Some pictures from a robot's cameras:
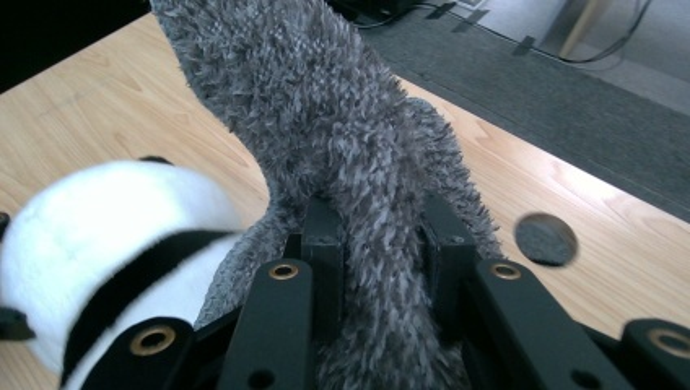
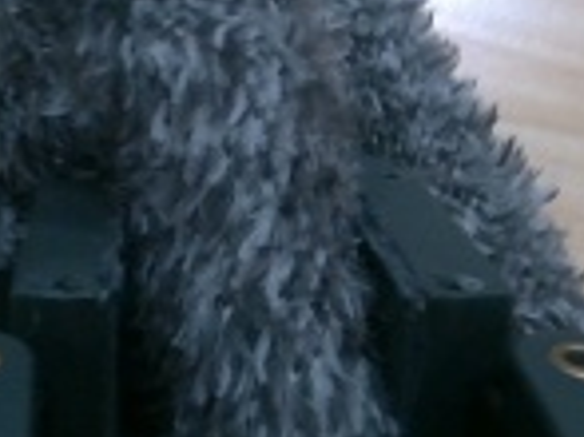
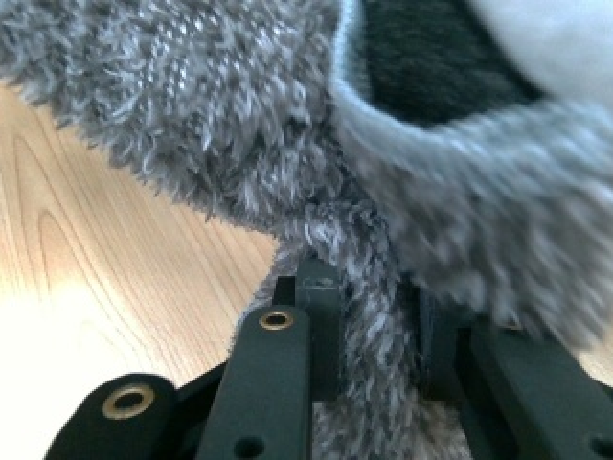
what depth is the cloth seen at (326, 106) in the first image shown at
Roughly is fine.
9 cm
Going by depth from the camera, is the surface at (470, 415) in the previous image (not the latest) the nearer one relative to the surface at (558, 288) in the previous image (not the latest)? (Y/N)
Y
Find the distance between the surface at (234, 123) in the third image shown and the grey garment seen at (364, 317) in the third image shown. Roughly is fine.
4 cm
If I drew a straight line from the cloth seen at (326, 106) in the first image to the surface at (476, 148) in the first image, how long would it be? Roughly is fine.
28 cm
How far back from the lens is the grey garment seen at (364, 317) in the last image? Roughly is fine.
8 cm
